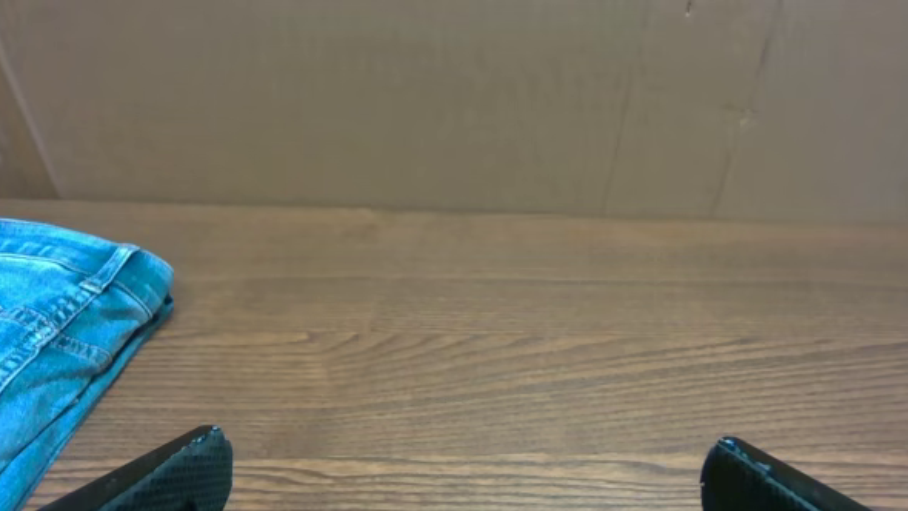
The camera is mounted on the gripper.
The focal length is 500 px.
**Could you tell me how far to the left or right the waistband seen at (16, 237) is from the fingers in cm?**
For the waistband seen at (16, 237): 32.0 cm to the left.

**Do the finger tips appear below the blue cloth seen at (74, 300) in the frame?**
Yes.

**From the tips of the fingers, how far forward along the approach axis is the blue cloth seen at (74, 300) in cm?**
The blue cloth seen at (74, 300) is 20.6 cm ahead.

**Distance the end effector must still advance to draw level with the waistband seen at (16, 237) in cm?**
25.3 cm forward.

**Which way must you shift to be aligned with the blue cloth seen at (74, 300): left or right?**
For the blue cloth seen at (74, 300), it's left.

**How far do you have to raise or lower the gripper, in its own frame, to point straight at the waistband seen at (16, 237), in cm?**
In the gripper's frame, the vertical correction needed to align with the waistband seen at (16, 237) is 5.5 cm down.

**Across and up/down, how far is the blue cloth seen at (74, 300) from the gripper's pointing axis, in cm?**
Aligning the claw with the blue cloth seen at (74, 300) in the end effector's frame takes 25.3 cm to the left and 8.0 cm down.

